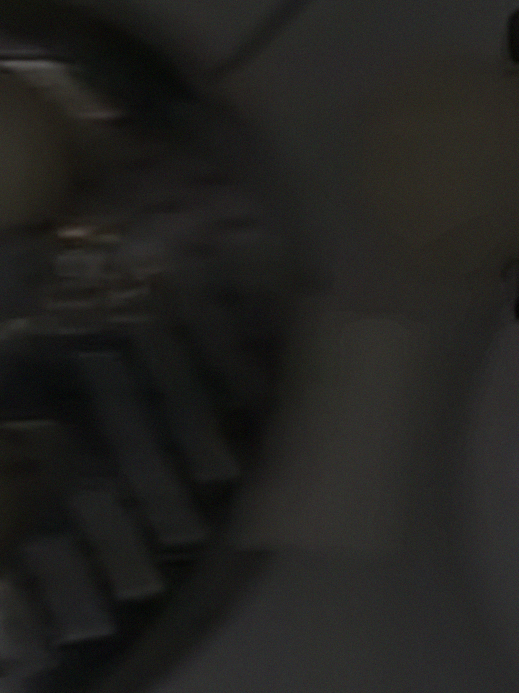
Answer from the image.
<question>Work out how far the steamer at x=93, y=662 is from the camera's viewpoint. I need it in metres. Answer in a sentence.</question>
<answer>The z-distance from the camera to the steamer at x=93, y=662 is 0.332 m.</answer>
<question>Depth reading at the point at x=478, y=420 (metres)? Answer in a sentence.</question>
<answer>From the viewpoint of this photo, the point at x=478, y=420 is 0.460 m away.</answer>
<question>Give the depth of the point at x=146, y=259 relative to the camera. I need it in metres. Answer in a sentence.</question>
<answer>Relative to the camera, the point at x=146, y=259 sits at a depth of 0.350 m.</answer>
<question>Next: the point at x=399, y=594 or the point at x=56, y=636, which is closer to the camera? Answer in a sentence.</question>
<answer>Of the point at x=399, y=594 and the point at x=56, y=636, nearest the camera position is the point at x=56, y=636.</answer>
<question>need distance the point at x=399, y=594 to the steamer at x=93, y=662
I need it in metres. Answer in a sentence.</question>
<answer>The point at x=399, y=594 and the steamer at x=93, y=662 are 0.187 m apart.</answer>
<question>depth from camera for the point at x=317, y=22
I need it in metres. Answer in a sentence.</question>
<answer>The point at x=317, y=22 appears at a camera distance of 0.524 m.</answer>
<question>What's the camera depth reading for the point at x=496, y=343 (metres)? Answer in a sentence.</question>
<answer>The camera's distance to the point at x=496, y=343 comes out to 0.468 m.</answer>
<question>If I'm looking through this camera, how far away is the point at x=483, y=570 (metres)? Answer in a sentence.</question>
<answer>Measured from the camera, the point at x=483, y=570 is 0.457 m away.</answer>
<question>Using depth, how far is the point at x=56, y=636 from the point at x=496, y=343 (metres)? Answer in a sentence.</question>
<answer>Going straight from the point at x=56, y=636 to the point at x=496, y=343 covers 0.260 m.</answer>
